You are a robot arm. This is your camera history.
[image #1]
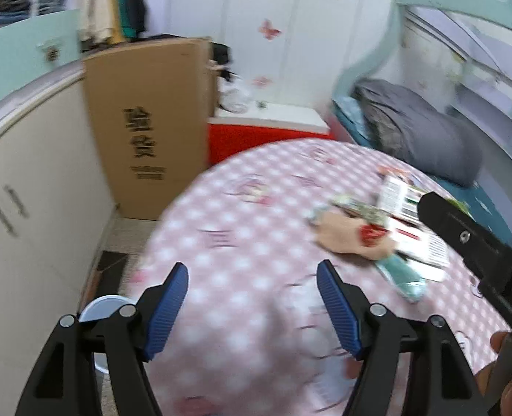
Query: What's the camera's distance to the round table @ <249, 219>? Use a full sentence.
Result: The distance from the camera to the round table @ <249, 219> is 231 millimetres.
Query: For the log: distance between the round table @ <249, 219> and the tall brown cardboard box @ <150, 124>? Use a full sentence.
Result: The real-world distance between the round table @ <249, 219> and the tall brown cardboard box @ <150, 124> is approximately 695 millimetres.
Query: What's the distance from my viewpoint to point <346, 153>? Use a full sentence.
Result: Point <346, 153> sits 361 millimetres from the camera.
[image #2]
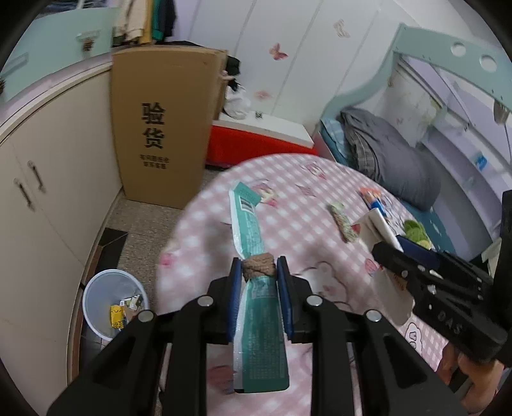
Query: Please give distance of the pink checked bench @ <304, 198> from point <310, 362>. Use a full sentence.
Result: Point <310, 362> lies at a distance from the pink checked bench @ <304, 198> of about 223 millimetres.
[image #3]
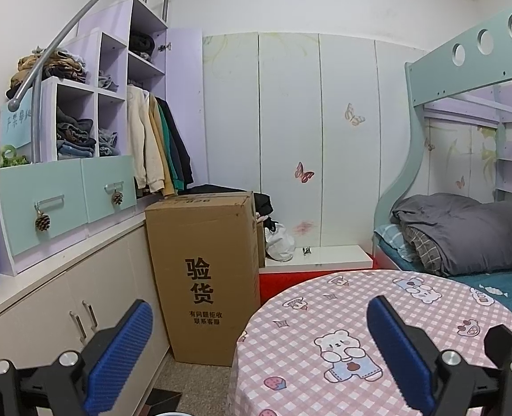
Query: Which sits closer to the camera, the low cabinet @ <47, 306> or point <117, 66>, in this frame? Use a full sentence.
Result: When the low cabinet @ <47, 306> and point <117, 66> are compared by distance to the camera, the closer is the low cabinet @ <47, 306>.
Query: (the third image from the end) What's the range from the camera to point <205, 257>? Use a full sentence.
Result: Measured from the camera, point <205, 257> is 193 millimetres away.
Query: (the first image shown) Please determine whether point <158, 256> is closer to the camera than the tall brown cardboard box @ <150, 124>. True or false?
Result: true
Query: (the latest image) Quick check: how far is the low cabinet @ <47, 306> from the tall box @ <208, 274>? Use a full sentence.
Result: Measured in 3D, the distance from the low cabinet @ <47, 306> to the tall box @ <208, 274> is 695 millimetres.
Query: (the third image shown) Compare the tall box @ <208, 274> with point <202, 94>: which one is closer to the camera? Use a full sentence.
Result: Depth-wise, of the tall box @ <208, 274> and point <202, 94>, the nearer is the tall box @ <208, 274>.
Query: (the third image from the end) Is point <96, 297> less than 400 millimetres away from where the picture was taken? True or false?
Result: false
